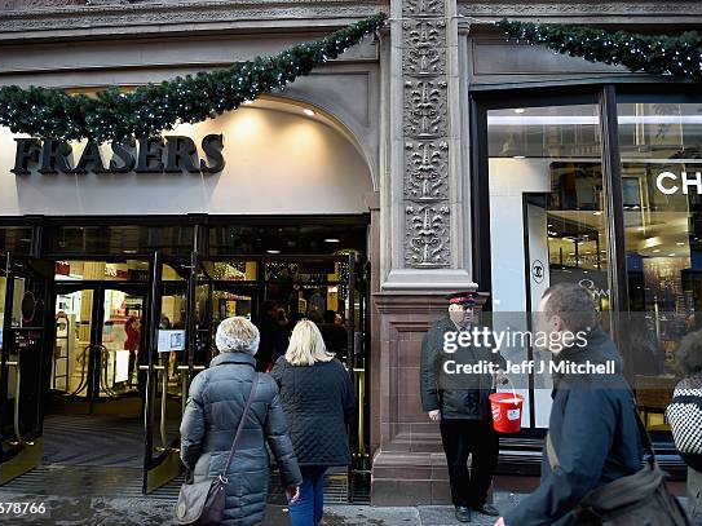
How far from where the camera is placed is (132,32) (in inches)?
280

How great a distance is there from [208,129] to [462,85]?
11.0 feet

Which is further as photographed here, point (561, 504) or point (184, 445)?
point (184, 445)

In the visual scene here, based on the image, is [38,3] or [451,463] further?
[38,3]

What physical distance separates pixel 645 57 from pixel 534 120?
4.29ft

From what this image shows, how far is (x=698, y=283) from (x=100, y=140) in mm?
6958

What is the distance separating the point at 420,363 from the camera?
5392 mm

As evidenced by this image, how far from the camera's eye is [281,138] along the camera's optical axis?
25.0ft

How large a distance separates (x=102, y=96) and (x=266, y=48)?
1.99m

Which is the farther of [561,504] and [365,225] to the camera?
[365,225]

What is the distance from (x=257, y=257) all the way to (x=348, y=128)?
1854 millimetres

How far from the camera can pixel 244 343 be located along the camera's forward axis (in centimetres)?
361

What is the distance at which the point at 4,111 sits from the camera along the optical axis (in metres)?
6.36

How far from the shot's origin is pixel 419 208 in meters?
6.16

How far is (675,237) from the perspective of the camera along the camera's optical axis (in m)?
6.98

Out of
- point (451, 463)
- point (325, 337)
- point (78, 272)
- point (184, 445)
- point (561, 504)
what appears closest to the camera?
point (561, 504)

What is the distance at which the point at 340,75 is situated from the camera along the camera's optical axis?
6923 millimetres

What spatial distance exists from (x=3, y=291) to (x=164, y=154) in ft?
8.27

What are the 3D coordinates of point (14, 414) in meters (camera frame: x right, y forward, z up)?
(-3.75, 6.53, -1.69)

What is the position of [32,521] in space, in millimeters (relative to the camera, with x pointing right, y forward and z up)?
(-2822, 5201, -2295)

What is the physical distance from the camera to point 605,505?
2188 mm

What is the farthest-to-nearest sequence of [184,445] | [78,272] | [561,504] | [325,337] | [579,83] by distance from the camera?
[78,272], [325,337], [579,83], [184,445], [561,504]

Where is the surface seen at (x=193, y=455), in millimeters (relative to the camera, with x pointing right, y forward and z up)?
(-924, 3426, -1129)
